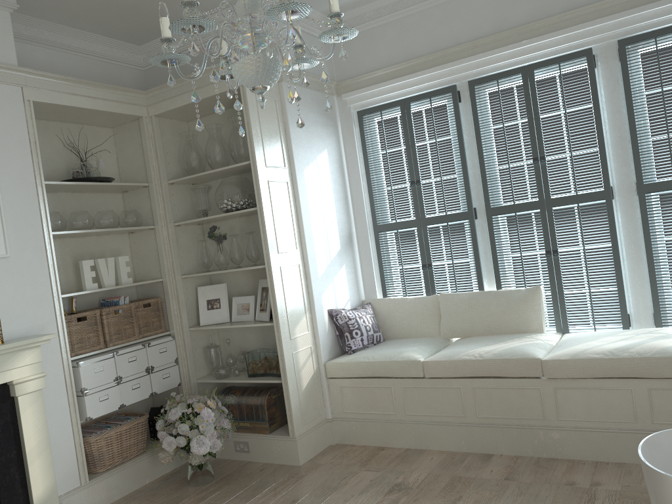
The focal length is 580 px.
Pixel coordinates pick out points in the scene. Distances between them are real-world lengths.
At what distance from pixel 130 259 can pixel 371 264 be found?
6.43ft

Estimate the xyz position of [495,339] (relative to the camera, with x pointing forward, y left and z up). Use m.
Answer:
(4.09, -1.12, -0.62)

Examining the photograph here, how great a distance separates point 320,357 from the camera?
4.31 meters

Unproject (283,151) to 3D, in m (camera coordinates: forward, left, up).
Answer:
(4.24, 0.38, 0.73)

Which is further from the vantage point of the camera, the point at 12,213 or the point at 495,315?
the point at 495,315

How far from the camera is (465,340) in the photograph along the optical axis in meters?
4.25

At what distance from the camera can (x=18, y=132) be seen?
355 cm

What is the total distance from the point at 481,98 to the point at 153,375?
3133 millimetres

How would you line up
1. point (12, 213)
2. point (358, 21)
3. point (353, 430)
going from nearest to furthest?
point (12, 213), point (353, 430), point (358, 21)

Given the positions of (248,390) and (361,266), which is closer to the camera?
(248,390)

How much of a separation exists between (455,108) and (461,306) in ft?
4.94

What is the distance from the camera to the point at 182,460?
3754mm

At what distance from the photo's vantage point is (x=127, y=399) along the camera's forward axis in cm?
398

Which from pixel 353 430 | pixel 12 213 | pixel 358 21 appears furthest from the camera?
pixel 358 21

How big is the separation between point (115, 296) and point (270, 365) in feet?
4.01

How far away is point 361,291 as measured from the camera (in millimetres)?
4925

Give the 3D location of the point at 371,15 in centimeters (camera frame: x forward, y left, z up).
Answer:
(470, -28, 191)

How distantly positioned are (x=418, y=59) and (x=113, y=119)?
237cm

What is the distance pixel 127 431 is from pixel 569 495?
2.81 metres

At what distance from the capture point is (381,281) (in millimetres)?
4866

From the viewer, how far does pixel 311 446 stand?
13.5 ft

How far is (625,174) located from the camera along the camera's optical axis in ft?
12.9

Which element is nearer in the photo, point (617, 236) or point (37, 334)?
point (37, 334)
